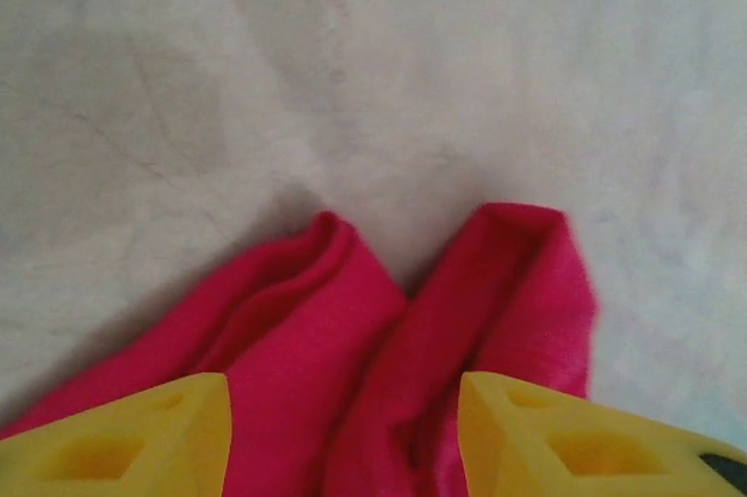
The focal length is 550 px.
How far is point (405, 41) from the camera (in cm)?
13.3
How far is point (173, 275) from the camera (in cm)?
12.6
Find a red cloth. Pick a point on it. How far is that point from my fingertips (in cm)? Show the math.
Where the fingertips would meet: pixel (344, 401), depth ≈ 9.3 cm
Red cloth: pixel (342, 370), depth ≈ 14.6 cm
Forward = object depth - fingertip depth = 14.6 - 9.3 = 5.3 cm
Right of the fingertips ≈ 0.0 cm
Down from the fingertips ≈ 1.2 cm
Distance = √(forward² + right² + down²) = √(5.3² + 0.0² + 1.2²) = 5.4 cm
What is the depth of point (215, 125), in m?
0.12
